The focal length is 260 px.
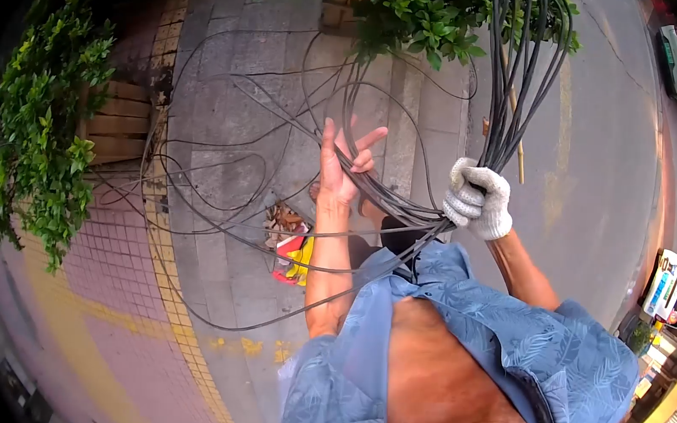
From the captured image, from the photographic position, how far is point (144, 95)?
1.136 meters

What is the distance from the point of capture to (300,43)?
121.4 centimetres

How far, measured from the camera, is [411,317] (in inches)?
13.94

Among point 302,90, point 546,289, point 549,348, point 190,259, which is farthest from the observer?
point 190,259

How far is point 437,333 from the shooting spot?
0.901 feet

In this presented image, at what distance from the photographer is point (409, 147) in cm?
146.0

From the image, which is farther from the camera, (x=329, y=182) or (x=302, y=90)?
(x=302, y=90)

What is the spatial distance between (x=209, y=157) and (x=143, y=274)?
1070mm

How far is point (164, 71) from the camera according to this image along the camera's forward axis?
1.163m

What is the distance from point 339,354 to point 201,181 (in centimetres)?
136.1

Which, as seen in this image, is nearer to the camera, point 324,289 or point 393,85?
point 324,289

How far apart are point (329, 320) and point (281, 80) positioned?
1216 millimetres

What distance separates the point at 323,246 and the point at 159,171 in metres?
1.402

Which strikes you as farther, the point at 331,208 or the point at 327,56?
the point at 327,56

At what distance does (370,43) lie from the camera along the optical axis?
0.606 meters

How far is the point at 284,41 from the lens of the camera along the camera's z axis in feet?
3.918

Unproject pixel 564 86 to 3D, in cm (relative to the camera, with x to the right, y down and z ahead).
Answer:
(194.1, -111.2, 142.4)

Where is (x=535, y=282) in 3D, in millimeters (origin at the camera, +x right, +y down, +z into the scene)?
(332, 125, 338)

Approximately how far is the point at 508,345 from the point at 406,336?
0.421 feet

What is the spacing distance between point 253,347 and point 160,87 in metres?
1.880

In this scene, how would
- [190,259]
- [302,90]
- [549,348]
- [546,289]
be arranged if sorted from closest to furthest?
1. [549,348]
2. [546,289]
3. [302,90]
4. [190,259]

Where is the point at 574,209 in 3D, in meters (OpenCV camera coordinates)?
(2.180, -0.013, 1.683)

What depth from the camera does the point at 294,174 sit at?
54.07 inches
